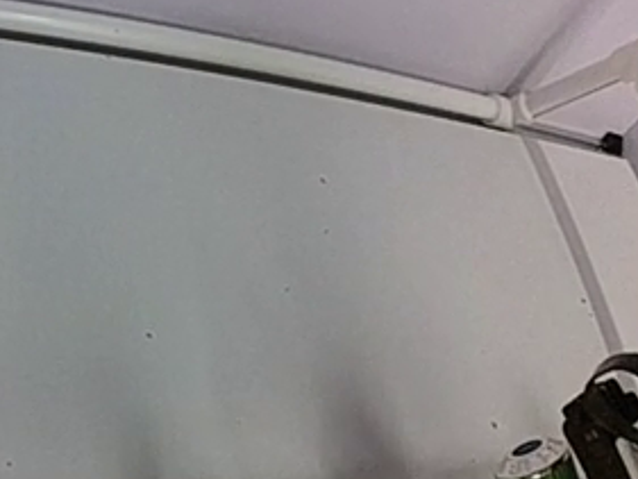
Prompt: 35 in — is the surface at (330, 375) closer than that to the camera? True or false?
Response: true

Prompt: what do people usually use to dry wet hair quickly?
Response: A hair dryer

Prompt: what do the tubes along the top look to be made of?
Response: They look like white plastic or white-coated pipe.

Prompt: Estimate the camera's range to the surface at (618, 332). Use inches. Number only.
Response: 27.2

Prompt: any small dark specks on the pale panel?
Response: Yes, a handful of small dark specks are scattered across it.

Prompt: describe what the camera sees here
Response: A pale grey panel with dark specks, white tubes meeting at a joint near the upper right, and a black object beside a white-topped round item at the lower right.

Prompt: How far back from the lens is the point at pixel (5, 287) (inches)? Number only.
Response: 16.6

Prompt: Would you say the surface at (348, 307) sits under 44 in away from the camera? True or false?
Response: true

